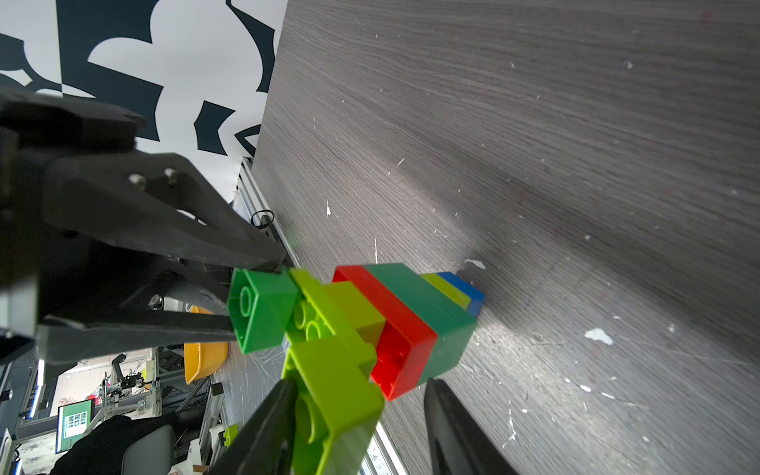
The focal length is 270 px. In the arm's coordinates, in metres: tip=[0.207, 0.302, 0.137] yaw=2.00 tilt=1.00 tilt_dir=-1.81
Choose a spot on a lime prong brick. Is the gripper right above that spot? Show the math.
Lime prong brick: at (333, 395)
Where the gripper would land: (367, 391)
Gap right in the picture ≈ 0.006 m, after correcting for the viewing angle (in raw pixels, the point is left of the landing spot)
Gap up in the picture ≈ 0.006 m
Picture right, in the arm's axes = (cos(yaw), sin(yaw)) = (cos(2.00), sin(2.00)) = (-0.416, 0.909)
Picture up, in the arm's axes = (-sin(yaw), cos(yaw)) = (-0.909, -0.416)
Move = gap right · picture right + gap up · picture up = 0.006 · (-0.416, 0.909) + 0.006 · (-0.909, -0.416) = (-0.008, 0.003) m
Target = tip + move = (0.207, 0.302) + (-0.008, 0.003) = (0.199, 0.305) m
Length of the move = √((-0.008)² + 0.003²) = 0.009 m
Lined up (within 0.02 m)? 0.009 < 0.02, so yes
